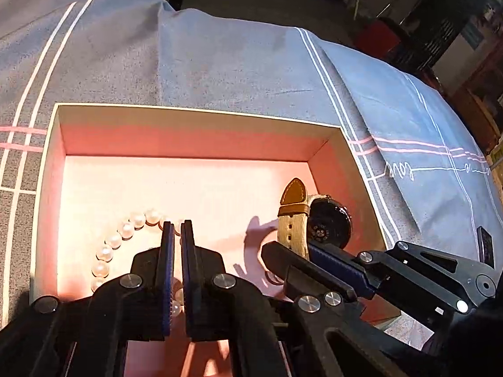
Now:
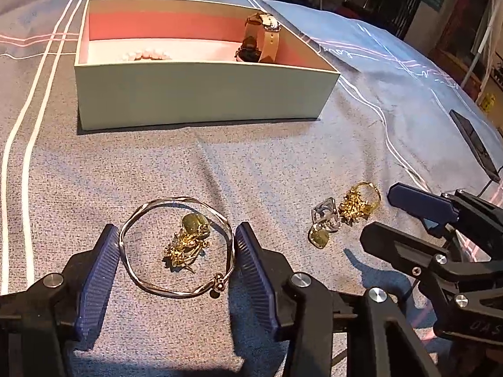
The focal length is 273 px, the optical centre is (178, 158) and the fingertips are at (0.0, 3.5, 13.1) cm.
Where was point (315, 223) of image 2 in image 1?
out of view
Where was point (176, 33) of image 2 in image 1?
[193, 150]
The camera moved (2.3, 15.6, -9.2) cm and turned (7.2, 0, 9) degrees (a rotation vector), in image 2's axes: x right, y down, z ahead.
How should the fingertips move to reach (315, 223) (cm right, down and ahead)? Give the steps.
Match in image 1: out of view, so can't triangulate
Estimated depth ≈ 13.9 cm
Right of the camera ≈ 7.9 cm
Down from the camera ≈ 3.7 cm
Offset = (right, down, depth) - fingertips = (7.9, 3.7, 13.9) - (0.0, 3.5, 13.1) = (7.9, 0.2, 0.8) cm
Would the fingertips close on that exact spot? no
